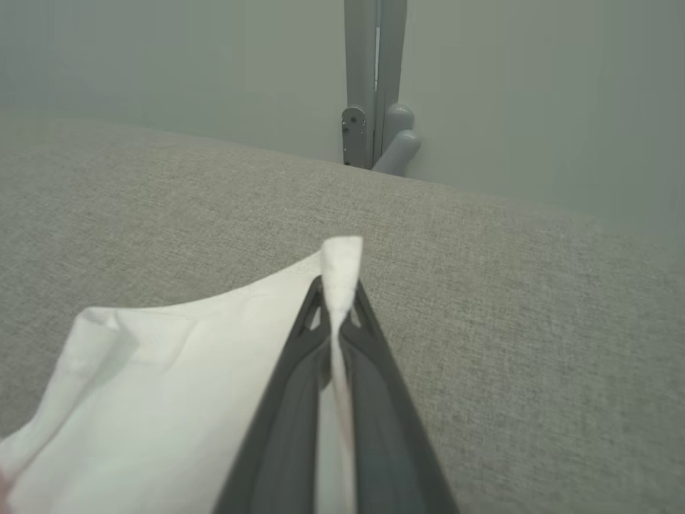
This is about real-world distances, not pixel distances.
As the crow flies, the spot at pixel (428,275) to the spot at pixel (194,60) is 50.6 cm.
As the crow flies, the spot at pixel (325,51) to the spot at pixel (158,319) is 41.2 cm.
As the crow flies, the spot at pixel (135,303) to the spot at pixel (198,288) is 3.1 cm.
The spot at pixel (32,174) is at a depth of 24.4 cm.
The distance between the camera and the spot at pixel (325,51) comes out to 44.3 cm.
